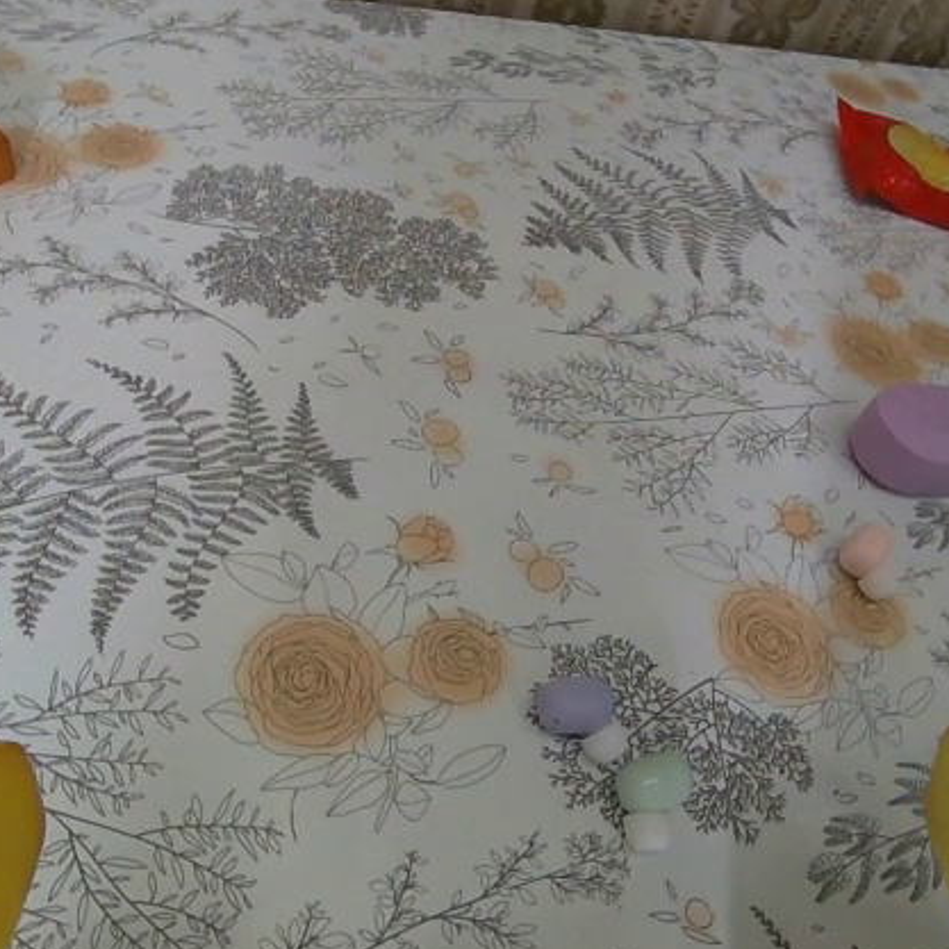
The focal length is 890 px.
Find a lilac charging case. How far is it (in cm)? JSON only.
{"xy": [925, 440], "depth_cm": 32.6}
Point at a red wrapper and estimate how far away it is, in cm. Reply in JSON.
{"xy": [929, 180], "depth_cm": 46.7}
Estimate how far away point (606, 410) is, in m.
0.331
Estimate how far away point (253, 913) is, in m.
0.202
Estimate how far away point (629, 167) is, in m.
0.441
